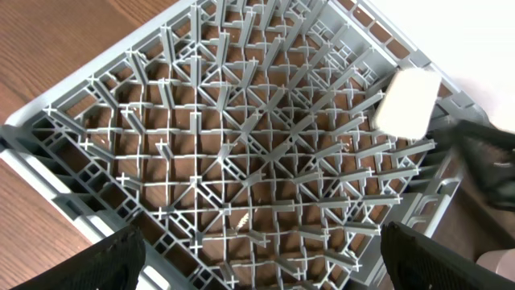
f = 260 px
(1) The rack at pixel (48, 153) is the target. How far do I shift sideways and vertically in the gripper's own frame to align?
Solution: Shift 27.2 centimeters left and 8.4 centimeters down.
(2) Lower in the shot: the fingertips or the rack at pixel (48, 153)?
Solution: In the shot, the fingertips appear lower than the rack at pixel (48, 153).
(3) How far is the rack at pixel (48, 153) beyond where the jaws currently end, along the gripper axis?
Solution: Around 22.3 centimeters forward.
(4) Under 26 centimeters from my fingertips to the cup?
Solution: no
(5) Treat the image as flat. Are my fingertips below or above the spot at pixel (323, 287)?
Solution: In the image, the fingertips are above the spot at pixel (323, 287).
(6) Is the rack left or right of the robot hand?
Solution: I'm going with left.
